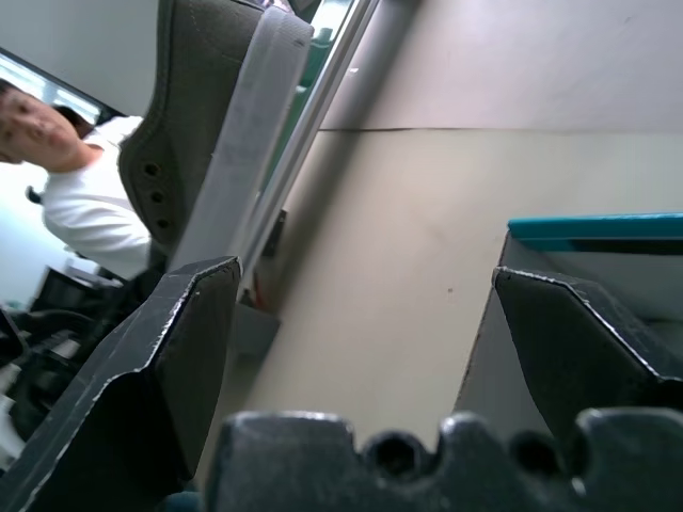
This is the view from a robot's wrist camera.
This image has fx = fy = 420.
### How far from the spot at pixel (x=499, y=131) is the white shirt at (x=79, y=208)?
39.9 inches

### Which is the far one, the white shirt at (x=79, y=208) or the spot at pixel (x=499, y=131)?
The white shirt at (x=79, y=208)

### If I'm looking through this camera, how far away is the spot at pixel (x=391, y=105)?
16.0 inches

